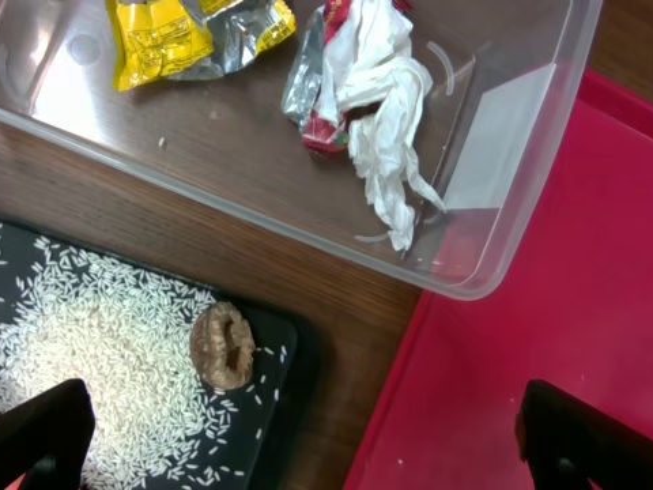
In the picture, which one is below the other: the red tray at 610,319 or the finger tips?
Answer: the finger tips
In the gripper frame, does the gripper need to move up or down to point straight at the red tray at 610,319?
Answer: down
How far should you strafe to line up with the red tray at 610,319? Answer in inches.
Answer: right 8.7 in
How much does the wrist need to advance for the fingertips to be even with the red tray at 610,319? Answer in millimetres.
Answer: approximately 196 mm
